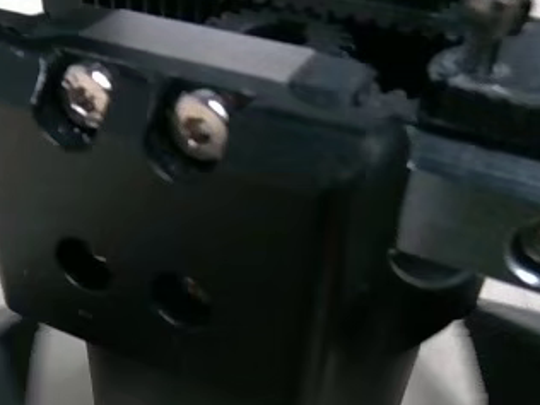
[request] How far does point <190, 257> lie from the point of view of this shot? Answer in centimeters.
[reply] 6.2 cm.
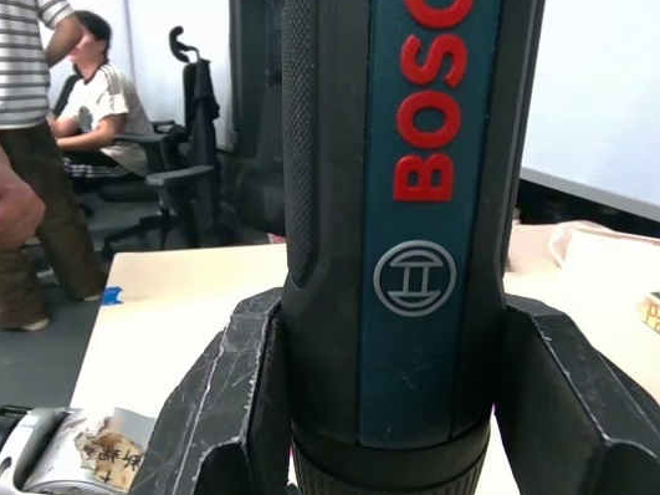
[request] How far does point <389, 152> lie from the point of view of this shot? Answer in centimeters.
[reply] 6.3 cm.
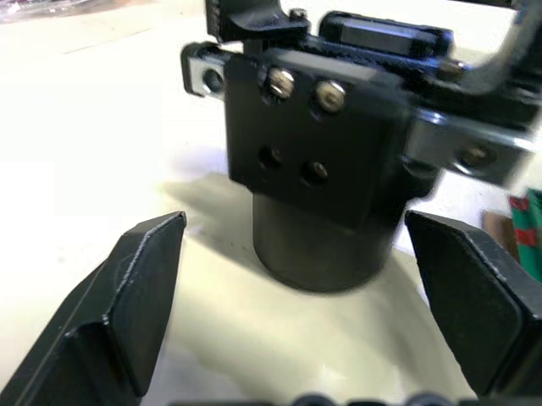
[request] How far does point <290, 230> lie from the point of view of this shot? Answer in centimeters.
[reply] 8.7 cm.
